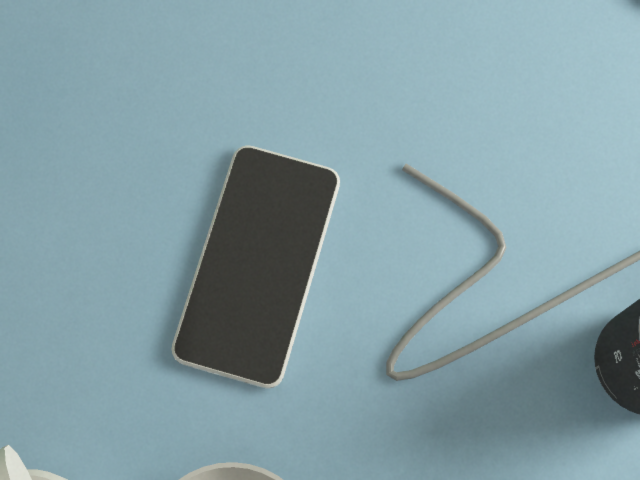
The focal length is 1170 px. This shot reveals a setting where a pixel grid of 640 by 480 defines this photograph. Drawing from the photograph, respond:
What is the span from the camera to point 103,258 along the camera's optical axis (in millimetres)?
801

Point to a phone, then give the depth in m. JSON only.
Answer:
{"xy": [256, 267], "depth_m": 0.795}

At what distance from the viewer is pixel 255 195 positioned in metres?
0.808

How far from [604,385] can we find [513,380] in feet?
0.196

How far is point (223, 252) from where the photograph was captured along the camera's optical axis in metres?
0.797

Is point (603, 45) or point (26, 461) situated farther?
point (603, 45)

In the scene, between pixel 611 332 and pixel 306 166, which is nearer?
pixel 611 332

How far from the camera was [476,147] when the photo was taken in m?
0.832

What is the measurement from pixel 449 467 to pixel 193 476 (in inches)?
6.63

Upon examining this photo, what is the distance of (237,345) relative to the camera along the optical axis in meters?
0.780

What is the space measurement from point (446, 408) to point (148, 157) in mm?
269

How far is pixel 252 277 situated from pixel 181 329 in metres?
0.059

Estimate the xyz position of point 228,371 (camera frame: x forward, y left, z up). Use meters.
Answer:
(0.776, 0.061, -0.087)

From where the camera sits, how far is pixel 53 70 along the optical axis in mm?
836

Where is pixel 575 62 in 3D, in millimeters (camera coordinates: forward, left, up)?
(852, -186, 129)

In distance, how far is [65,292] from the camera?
794mm

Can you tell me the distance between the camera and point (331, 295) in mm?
800
